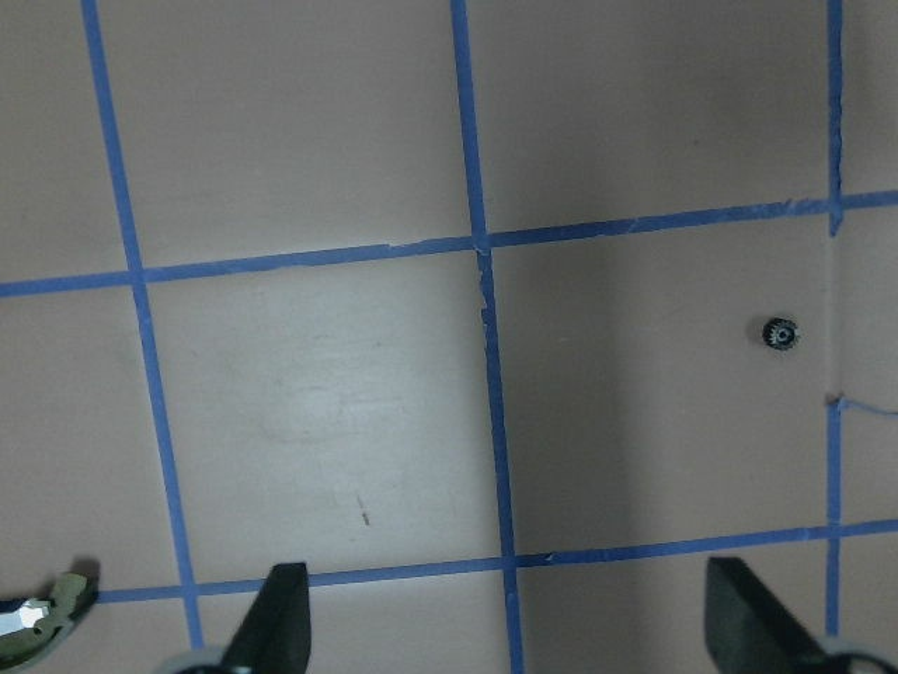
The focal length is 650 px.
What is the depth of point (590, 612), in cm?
48.4
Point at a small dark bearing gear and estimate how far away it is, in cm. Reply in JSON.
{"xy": [780, 333], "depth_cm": 44.3}
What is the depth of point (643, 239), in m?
0.43
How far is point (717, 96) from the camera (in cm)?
41.4
